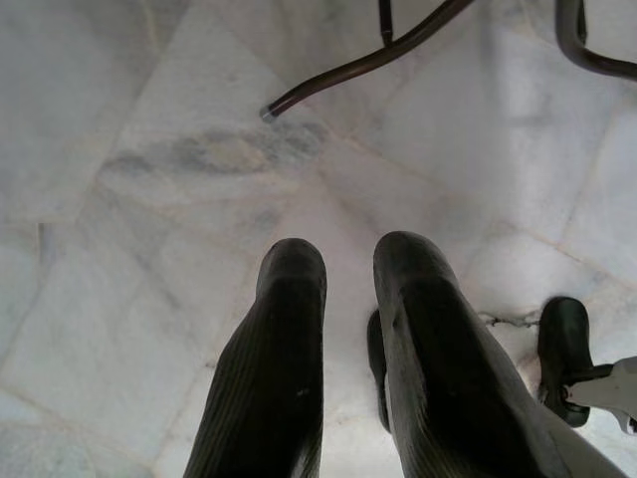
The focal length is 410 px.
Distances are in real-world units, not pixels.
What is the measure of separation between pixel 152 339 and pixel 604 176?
0.799 meters

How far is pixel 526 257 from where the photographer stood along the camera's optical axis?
2.127 ft

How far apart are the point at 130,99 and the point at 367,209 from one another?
1.542ft

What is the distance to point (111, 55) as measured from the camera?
2.468ft

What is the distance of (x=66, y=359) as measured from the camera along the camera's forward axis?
0.691 m

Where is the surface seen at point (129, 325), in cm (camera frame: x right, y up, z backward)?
(-32.5, -14.8, -68.4)

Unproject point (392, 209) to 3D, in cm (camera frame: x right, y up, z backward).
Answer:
(11.8, 4.7, -66.4)

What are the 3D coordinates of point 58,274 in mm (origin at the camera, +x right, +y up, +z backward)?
(-460, -64, -702)

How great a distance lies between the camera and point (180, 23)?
716 millimetres

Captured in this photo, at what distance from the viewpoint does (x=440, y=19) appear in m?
0.459

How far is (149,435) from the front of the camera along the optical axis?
26.45 inches

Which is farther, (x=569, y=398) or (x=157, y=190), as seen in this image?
(x=157, y=190)

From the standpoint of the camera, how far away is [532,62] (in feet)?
2.202

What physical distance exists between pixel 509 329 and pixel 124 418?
2.142ft

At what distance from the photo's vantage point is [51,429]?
687 millimetres

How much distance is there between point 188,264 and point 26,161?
0.380 m

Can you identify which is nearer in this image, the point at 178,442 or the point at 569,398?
the point at 569,398

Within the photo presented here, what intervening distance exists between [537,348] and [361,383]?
288mm

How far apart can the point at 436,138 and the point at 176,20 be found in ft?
1.662

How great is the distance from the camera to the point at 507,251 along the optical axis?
0.651 meters
